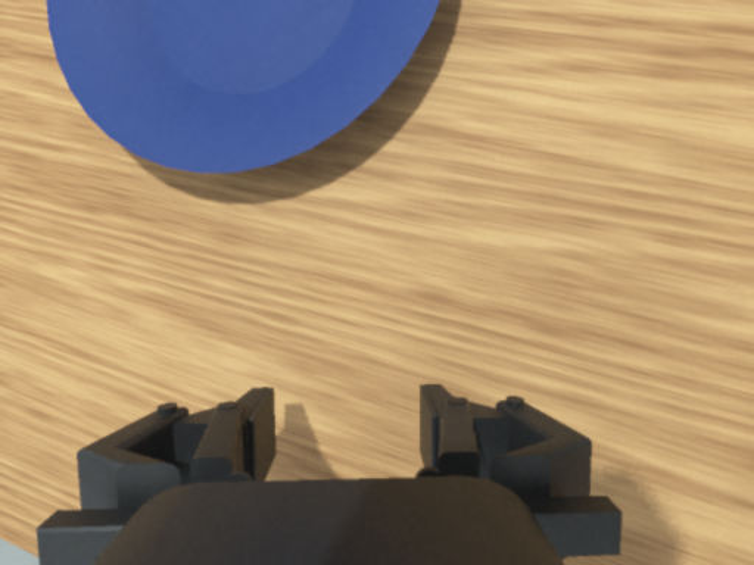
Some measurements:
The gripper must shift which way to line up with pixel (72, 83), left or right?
left
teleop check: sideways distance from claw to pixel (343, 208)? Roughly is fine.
left 2mm
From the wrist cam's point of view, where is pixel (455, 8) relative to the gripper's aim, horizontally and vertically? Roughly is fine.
right 36mm, up 133mm
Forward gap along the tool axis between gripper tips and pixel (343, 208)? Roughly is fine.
23mm
